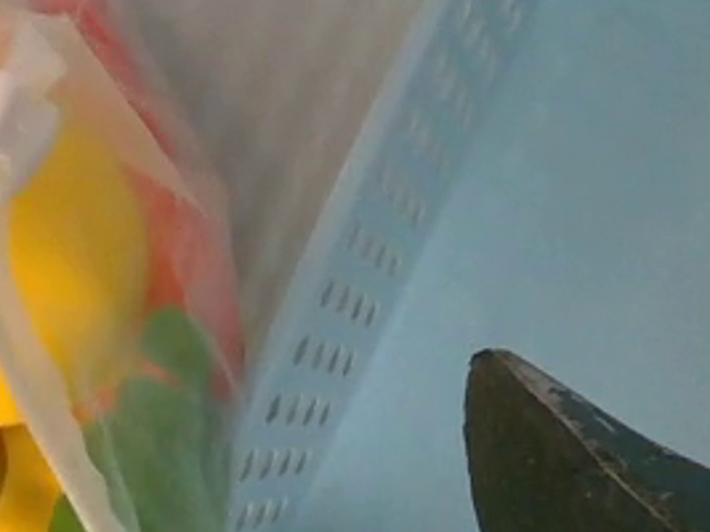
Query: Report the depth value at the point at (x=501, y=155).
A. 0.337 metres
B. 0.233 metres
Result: A. 0.337 metres
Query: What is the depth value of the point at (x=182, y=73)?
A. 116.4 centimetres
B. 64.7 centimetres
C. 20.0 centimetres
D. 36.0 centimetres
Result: D. 36.0 centimetres
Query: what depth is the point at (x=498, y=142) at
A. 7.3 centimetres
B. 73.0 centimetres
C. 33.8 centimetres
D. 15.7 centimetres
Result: C. 33.8 centimetres
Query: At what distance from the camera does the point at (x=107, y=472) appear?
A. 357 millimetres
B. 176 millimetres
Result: B. 176 millimetres
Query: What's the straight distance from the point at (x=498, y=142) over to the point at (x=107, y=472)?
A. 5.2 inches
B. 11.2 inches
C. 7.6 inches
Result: C. 7.6 inches
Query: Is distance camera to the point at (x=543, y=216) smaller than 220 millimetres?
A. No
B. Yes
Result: A. No
